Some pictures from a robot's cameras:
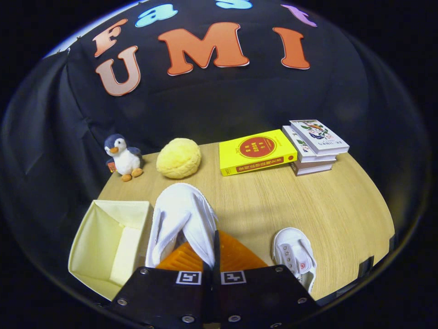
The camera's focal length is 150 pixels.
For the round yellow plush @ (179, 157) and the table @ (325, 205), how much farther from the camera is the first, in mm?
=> 136
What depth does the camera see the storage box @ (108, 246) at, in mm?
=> 252
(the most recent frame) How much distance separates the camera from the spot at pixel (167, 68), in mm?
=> 489
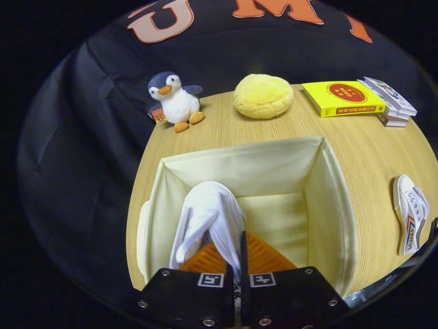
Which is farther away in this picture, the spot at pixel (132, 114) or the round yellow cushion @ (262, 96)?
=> spot at pixel (132, 114)
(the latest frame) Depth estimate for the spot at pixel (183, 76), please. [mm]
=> 553
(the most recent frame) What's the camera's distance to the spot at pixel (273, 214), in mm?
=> 234
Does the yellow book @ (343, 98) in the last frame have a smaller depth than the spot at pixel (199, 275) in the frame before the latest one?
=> no
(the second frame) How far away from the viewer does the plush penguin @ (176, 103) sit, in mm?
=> 392
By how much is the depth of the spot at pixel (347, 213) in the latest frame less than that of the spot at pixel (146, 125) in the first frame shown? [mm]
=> 612
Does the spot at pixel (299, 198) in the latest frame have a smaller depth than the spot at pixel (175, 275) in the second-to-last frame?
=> no
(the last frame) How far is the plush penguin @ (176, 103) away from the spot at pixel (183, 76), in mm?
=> 293
